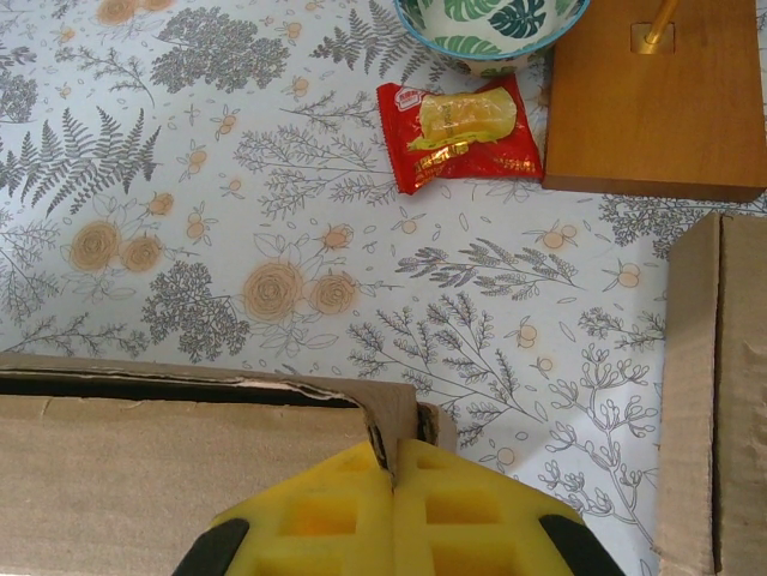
Question: Could a small rightward step, from the camera's view, help line the gripper up with the red snack packet near (512, 156)?
A. no
B. yes
Answer: B.

Question: Is the box near (712, 492) closer to the left or right edge of the photo?
A. left
B. right
Answer: B.

Question: If I push the wooden board near (656, 125) from its right side, will it move away from the centre or toward the centre of the photo?
A. toward the centre
B. away from the centre
Answer: A.

